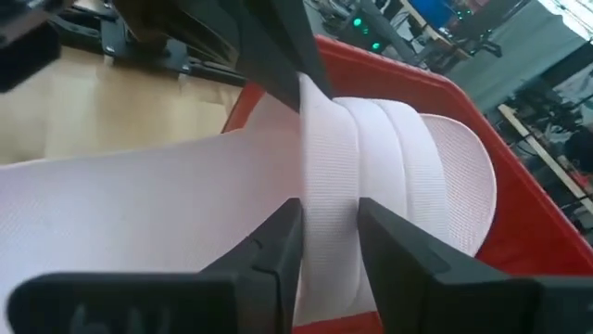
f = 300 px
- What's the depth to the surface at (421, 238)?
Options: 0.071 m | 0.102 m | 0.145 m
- 0.071 m
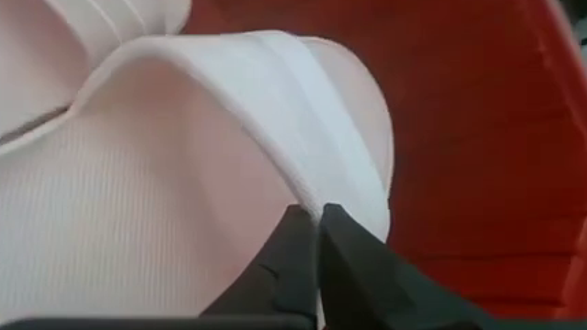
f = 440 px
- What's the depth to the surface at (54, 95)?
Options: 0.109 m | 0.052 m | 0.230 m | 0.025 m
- 0.230 m
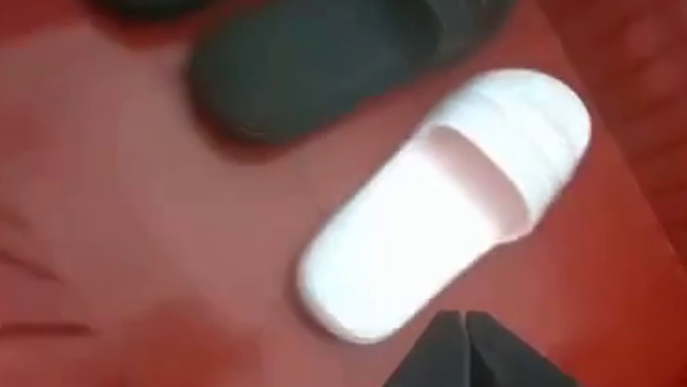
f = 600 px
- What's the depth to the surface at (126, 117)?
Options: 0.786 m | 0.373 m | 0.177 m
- 0.373 m
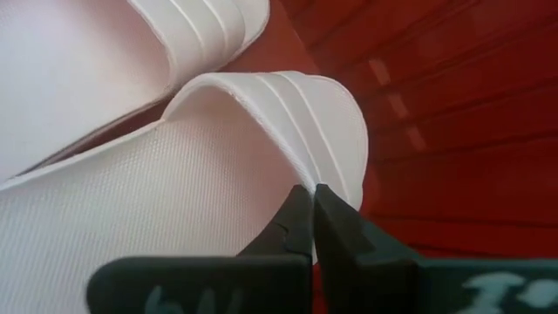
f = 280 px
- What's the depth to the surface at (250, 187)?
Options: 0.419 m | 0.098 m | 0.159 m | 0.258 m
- 0.159 m
